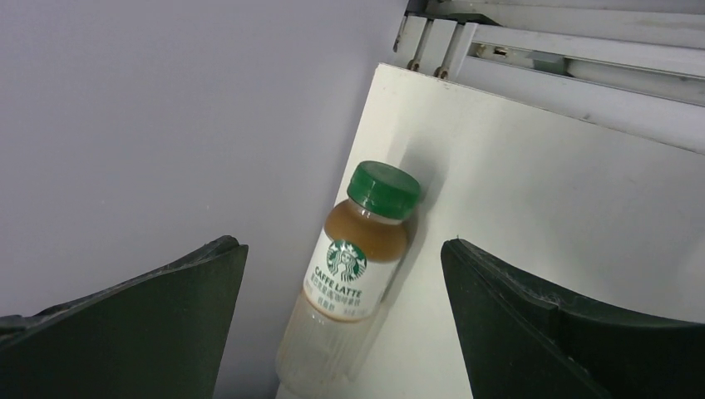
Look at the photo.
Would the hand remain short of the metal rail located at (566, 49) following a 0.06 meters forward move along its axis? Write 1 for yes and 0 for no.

1

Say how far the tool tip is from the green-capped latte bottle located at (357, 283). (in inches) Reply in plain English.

The green-capped latte bottle located at (357, 283) is located 2.7 inches from the end effector's fingertips.

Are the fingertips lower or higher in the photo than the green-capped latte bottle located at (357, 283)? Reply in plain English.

In the photo, the fingertips appear higher than the green-capped latte bottle located at (357, 283).

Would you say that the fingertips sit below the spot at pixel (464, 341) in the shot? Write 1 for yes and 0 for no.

0.

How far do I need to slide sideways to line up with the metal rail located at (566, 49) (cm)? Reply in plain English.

The TCP must translate sideways to align with the metal rail located at (566, 49), by 10.9 centimeters right.

